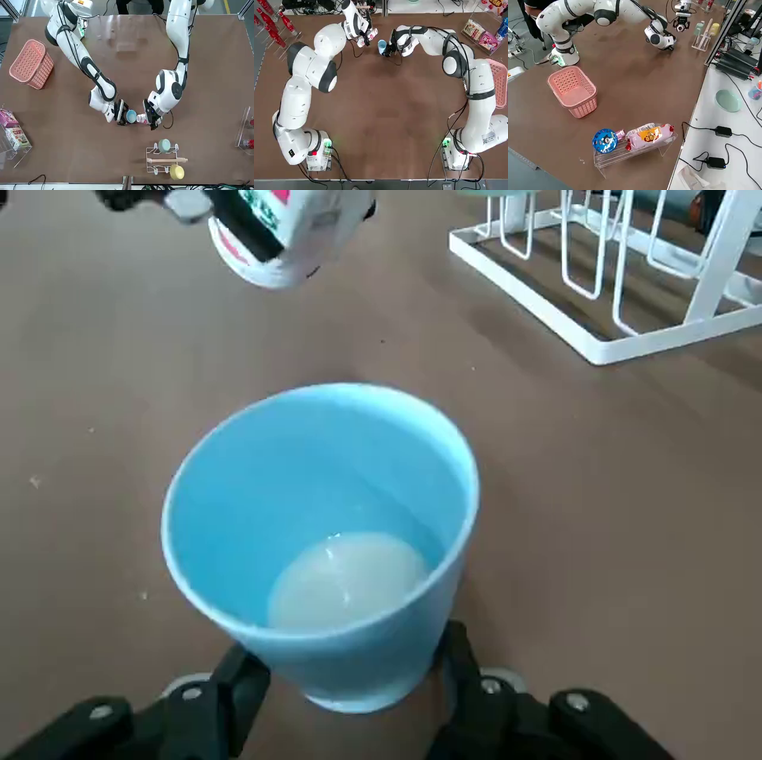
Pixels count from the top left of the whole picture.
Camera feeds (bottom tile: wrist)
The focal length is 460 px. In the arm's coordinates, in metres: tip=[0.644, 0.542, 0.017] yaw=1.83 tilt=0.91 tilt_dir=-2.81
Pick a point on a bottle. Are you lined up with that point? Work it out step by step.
Bottle: pixel (287, 233)
Spot straight below the gripper: (357, 638)
Offset right in the image ≈ -0.017 m
Offset up in the image ≈ 0.113 m
Image right, in the arm's axes = (cos(yaw), sin(yaw)) = (cos(1.83), sin(1.83)) = (-0.256, 0.967)
Image up, in the arm's axes = (-sin(yaw), cos(yaw)) = (-0.967, -0.256)
Move = offset right × image right + offset up × image up = -0.017 × (-0.256, 0.967) + 0.113 × (-0.967, -0.256) = (-0.105, -0.045) m
New position = tip + move = (0.644, 0.542) + (-0.105, -0.045) = (0.539, 0.497) m
Length of the move = √((-0.105)² + (-0.045)²) = 0.114 m
Lined up (within 0.02 m)? 0.114 ≥ 0.02, so no
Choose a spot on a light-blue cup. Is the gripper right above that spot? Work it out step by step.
Light-blue cup: pixel (322, 534)
Spot straight below the gripper: (357, 638)
Offset right in the image ≈ -0.010 m
Offset up in the image ≈ 0.031 m
Image right, in the arm's axes = (cos(yaw), sin(yaw)) = (cos(1.83), sin(1.83)) = (-0.256, 0.967)
Image up, in the arm's axes = (-sin(yaw), cos(yaw)) = (-0.967, -0.256)
Move = offset right × image right + offset up × image up = -0.010 × (-0.256, 0.967) + 0.031 × (-0.967, -0.256) = (-0.027, -0.018) m
New position = tip + move = (0.644, 0.542) + (-0.027, -0.018) = (0.617, 0.524) m
Length of the move = √((-0.027)² + (-0.018)²) = 0.032 m
Lined up (within 0.02 m)? 0.032 ≥ 0.02, so no
